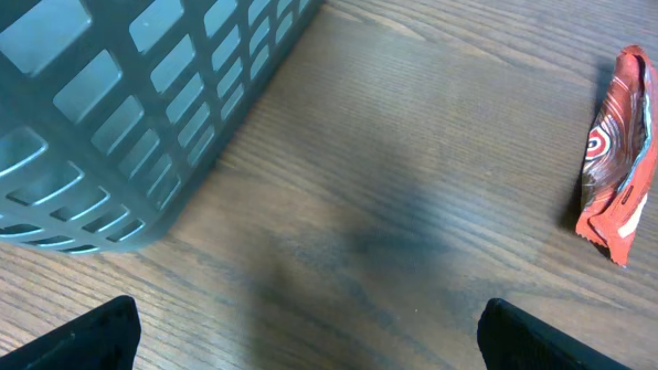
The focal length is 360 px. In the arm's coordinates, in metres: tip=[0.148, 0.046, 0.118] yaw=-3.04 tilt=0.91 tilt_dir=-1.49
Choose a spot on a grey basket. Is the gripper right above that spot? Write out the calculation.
Grey basket: at (126, 95)
Going straight down, the gripper lands at: (299, 344)
Offset right in the picture ≈ -0.064 m
Offset up in the picture ≈ 0.075 m
Picture right, in the arm's axes = (cos(yaw), sin(yaw)) = (cos(-3.04), sin(-3.04)) = (-0.995, -0.101)
Picture up, in the arm's axes = (-sin(yaw), cos(yaw)) = (0.101, -0.995)
Move = offset right · picture right + offset up · picture up = -0.064 · (-0.995, -0.101) + 0.075 · (0.101, -0.995) = (0.071, -0.068) m
New position = tip + move = (0.148, 0.046) + (0.071, -0.068) = (0.219, -0.022) m
Length of the move = √(0.071² + (-0.068)²) = 0.098 m
Lined up (within 0.02 m)? 0.098 ≥ 0.02, so no
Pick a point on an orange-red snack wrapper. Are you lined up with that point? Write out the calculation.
Orange-red snack wrapper: at (622, 146)
Going straight down, the gripper lands at: (299, 344)
Offset right in the picture ≈ 0.220 m
Offset up in the picture ≈ 0.125 m
Picture right, in the arm's axes = (cos(yaw), sin(yaw)) = (cos(-3.04), sin(-3.04)) = (-0.995, -0.101)
Picture up, in the arm's axes = (-sin(yaw), cos(yaw)) = (0.101, -0.995)
Move = offset right · picture right + offset up · picture up = 0.220 · (-0.995, -0.101) + 0.125 · (0.101, -0.995) = (-0.206, -0.147) m
New position = tip + move = (0.148, 0.046) + (-0.206, -0.147) = (-0.058, -0.101) m
Length of the move = √((-0.206)² + (-0.147)²) = 0.253 m
Lined up (within 0.02 m)? 0.253 ≥ 0.02, so no
